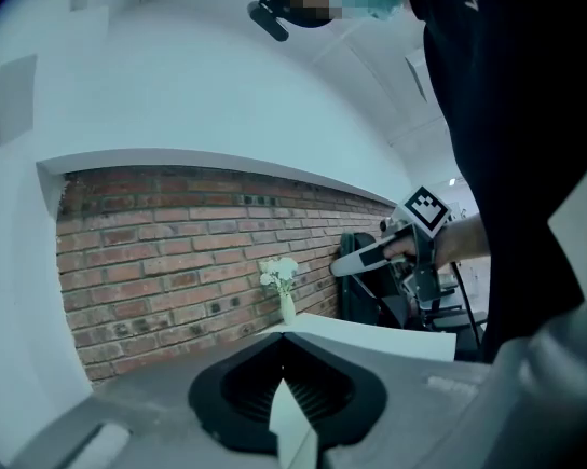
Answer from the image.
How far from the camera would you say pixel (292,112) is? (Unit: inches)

33.2 inches

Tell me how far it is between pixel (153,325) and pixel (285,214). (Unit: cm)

71.6 centimeters

